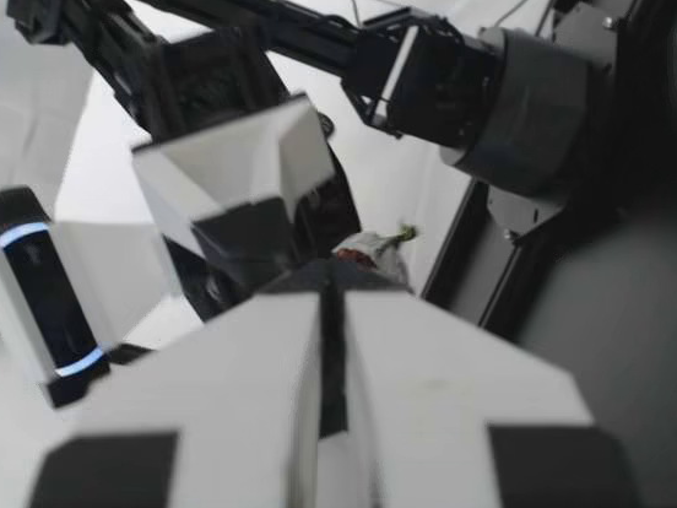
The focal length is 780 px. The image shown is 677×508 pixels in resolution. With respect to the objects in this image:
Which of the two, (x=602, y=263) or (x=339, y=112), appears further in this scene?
(x=339, y=112)

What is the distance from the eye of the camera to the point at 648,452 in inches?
17.89

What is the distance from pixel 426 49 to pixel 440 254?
316 millimetres

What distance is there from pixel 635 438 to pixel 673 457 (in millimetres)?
37

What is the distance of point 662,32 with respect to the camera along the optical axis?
556 millimetres

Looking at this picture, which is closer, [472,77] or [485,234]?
[472,77]

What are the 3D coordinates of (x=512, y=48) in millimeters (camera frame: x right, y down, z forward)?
(131, -156, 589)

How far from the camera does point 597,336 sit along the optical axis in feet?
1.76

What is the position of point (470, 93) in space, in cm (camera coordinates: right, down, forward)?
(10.1, -12.3, 60.0)

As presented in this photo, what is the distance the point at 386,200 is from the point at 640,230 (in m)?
0.51

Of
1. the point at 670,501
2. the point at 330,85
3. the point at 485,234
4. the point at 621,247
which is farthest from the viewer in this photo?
the point at 330,85

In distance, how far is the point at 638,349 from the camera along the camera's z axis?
0.49 m

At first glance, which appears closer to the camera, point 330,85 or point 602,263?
point 602,263

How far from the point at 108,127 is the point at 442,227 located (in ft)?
1.53

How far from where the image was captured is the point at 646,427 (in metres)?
0.46

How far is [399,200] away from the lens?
100.5cm

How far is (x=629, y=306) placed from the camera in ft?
1.67

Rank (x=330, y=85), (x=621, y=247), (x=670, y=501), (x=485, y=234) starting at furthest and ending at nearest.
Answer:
(x=330, y=85), (x=485, y=234), (x=621, y=247), (x=670, y=501)

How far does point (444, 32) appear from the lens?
1.910 ft

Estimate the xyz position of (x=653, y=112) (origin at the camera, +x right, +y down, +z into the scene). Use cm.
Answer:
(21.9, -9.9, 54.3)

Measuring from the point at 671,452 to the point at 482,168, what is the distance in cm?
26.8

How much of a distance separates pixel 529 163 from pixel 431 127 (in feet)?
0.27

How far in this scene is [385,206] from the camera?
3.298ft
